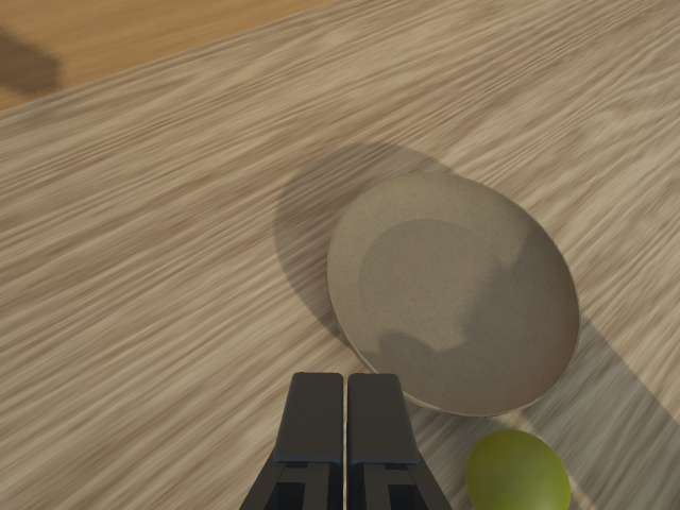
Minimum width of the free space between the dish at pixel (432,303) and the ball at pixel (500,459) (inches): 0.2
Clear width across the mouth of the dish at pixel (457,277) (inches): 5.1
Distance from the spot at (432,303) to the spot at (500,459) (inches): 3.3
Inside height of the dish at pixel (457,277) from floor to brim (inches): 0.7
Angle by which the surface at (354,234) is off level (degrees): 31
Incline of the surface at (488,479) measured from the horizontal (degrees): 60
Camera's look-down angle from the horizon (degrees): 60
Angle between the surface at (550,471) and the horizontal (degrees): 16
